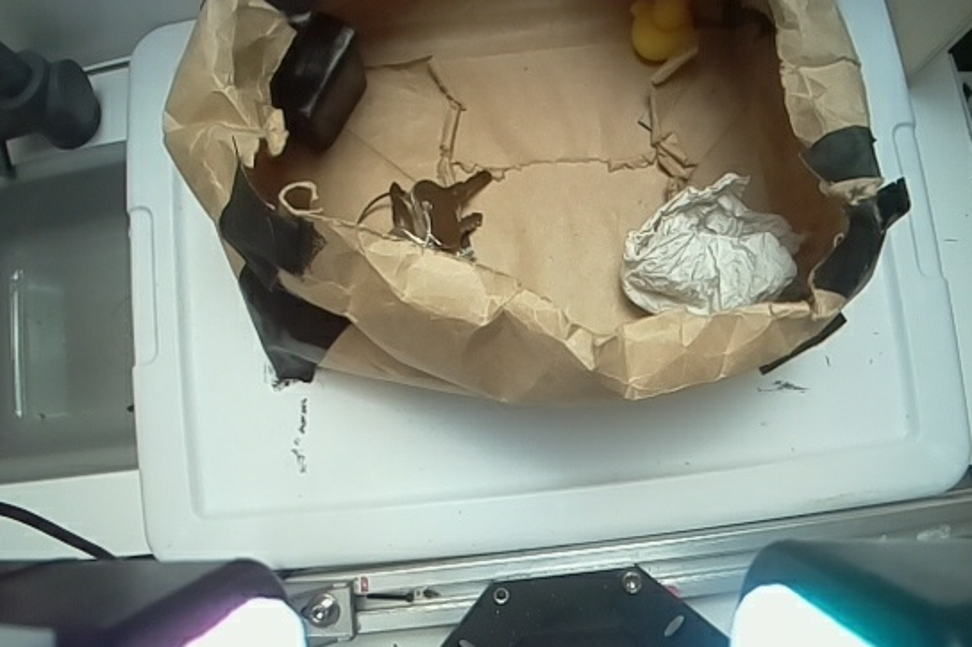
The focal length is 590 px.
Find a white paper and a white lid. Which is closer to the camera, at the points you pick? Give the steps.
White paper: at (708, 251), depth: about 25.0 cm
White lid: at (544, 469), depth: about 29.0 cm
Comparison: 25.0 < 29.0
Answer: white paper
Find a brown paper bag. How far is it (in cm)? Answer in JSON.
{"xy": [474, 317], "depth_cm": 18.3}
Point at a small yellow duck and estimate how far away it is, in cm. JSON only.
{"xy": [663, 25], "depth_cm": 28.3}
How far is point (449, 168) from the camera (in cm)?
29.7
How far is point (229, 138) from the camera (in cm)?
20.9
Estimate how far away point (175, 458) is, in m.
0.295
